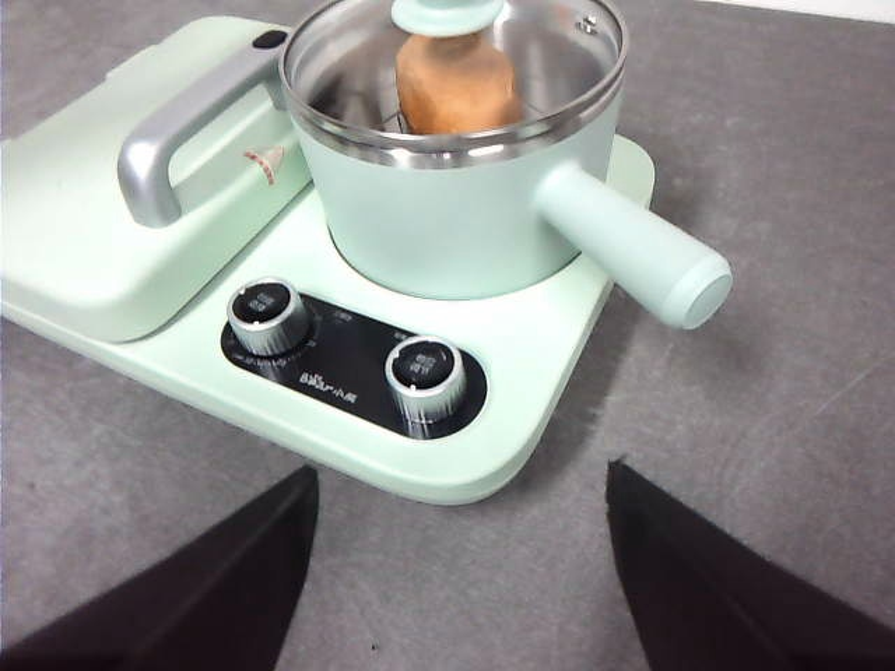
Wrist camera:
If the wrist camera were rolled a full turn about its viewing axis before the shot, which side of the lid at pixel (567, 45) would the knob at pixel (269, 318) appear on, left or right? Left.
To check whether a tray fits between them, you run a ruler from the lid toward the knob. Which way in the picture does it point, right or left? Left.
